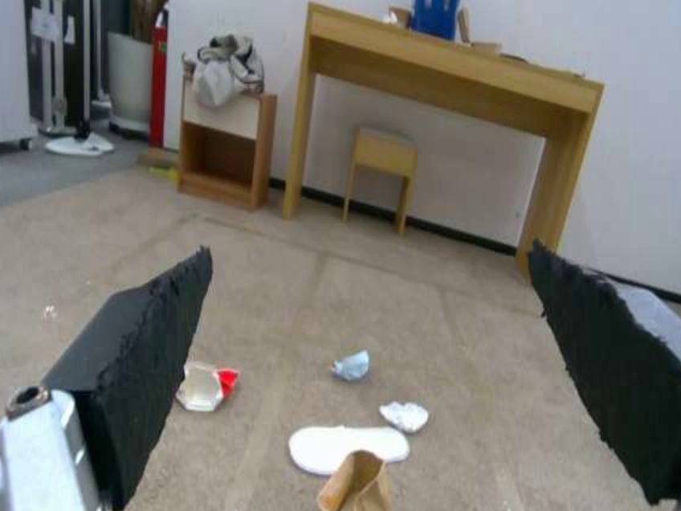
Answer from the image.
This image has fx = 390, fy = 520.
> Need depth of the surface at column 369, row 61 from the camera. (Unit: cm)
219.6 centimetres
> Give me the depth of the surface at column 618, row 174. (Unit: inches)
90.0 inches
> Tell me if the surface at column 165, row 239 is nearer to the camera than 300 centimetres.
yep
